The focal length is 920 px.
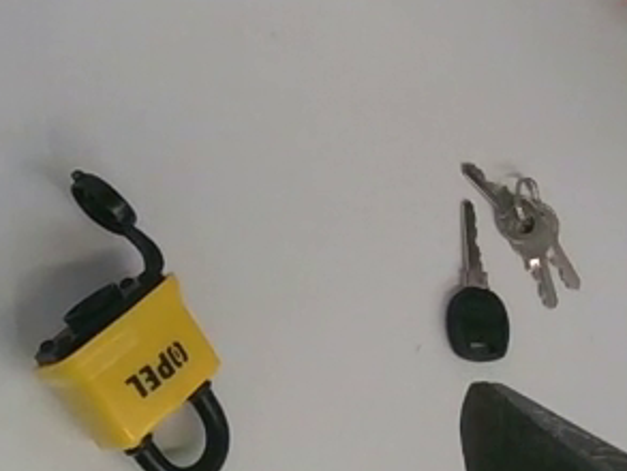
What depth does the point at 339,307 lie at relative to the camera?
33.5 centimetres

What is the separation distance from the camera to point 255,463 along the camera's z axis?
305 millimetres

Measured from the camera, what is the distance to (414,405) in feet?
1.122

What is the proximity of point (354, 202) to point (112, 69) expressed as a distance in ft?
0.331

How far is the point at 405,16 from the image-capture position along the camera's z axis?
37.9cm

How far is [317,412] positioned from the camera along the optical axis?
0.321 meters

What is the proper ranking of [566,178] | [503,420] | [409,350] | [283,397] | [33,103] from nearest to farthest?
[503,420], [33,103], [283,397], [409,350], [566,178]

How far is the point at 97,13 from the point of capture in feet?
1.018

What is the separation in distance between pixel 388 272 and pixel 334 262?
2.3 cm

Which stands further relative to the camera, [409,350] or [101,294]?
[409,350]

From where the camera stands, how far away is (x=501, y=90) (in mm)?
396

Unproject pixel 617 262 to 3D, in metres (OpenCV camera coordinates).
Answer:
(0.128, 0.012, 0.410)

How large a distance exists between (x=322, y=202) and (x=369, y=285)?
3.5 centimetres

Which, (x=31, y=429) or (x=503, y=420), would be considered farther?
(x=31, y=429)

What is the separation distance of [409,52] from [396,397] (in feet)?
0.447

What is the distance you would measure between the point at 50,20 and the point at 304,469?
17.4cm

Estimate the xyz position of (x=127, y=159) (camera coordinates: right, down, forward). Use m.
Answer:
(-0.063, -0.025, 0.305)

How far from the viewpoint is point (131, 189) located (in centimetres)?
30.3

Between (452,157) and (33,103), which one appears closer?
(33,103)

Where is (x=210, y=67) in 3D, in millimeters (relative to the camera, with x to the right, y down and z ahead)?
(-37, -59, 329)

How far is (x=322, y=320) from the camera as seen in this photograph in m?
0.330

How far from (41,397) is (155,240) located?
64mm

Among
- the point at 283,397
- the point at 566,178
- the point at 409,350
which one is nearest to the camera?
the point at 283,397
